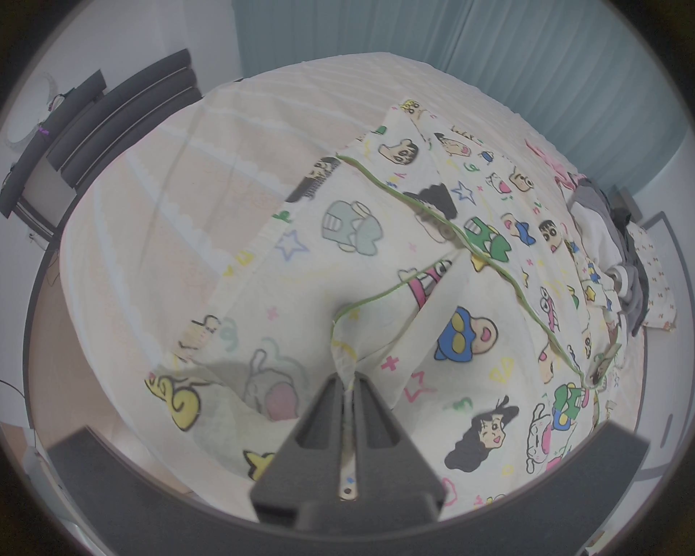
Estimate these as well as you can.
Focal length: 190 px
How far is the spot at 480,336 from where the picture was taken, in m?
roughly 0.110 m
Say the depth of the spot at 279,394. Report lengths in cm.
roughly 8.5 cm
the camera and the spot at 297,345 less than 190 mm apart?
yes
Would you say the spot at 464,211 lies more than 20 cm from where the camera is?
no
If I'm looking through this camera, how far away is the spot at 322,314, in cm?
roughly 10.3 cm
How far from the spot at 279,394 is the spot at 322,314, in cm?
roughly 4.9 cm
